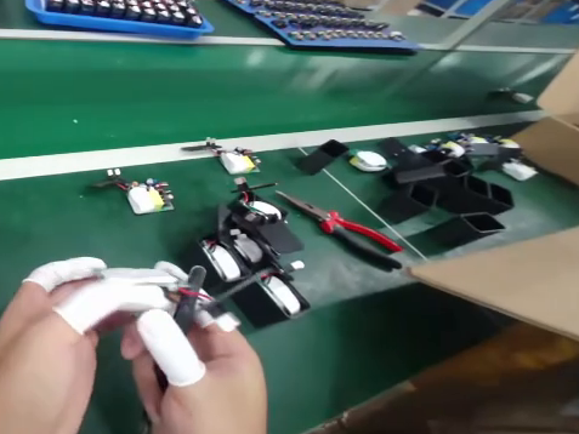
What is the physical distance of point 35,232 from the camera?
0.351 m

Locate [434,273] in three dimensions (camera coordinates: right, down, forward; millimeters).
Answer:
(116, 60, 467)

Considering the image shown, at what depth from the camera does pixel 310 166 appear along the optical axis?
618mm

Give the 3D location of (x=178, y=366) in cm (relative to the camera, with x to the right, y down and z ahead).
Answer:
(-5.6, 10.0, 21.7)

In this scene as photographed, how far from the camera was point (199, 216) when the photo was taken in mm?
473

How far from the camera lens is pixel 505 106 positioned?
136.8 cm

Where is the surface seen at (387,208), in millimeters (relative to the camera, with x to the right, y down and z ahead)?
(125, -21, 666)

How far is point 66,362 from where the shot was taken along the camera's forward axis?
175 millimetres

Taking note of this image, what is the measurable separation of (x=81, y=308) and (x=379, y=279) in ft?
1.366

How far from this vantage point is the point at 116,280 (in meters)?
0.207

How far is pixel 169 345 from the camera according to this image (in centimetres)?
21.6

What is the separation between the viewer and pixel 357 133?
771mm

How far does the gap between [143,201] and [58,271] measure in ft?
0.647

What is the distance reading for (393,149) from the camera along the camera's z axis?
784mm
